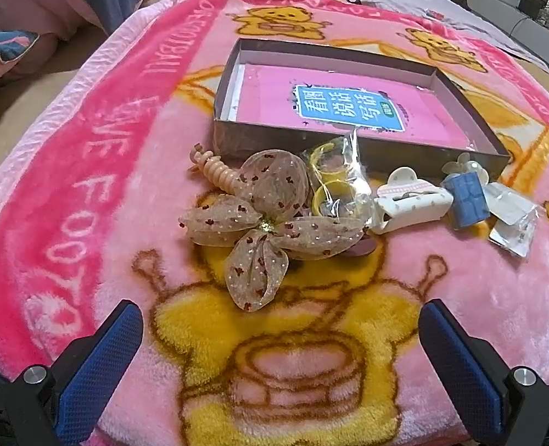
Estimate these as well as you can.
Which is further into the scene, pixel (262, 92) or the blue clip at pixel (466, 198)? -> Pixel (262, 92).
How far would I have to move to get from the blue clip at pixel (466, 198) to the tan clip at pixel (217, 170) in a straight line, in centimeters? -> Approx. 20.4 centimeters.
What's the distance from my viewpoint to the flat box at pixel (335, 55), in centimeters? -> Approx. 42.8 centimeters.
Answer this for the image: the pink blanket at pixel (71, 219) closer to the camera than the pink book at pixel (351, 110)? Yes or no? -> Yes.
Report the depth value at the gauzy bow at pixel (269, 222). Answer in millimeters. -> Approx. 218 millimeters.
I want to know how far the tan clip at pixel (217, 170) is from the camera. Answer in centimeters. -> Approx. 25.7 centimeters.
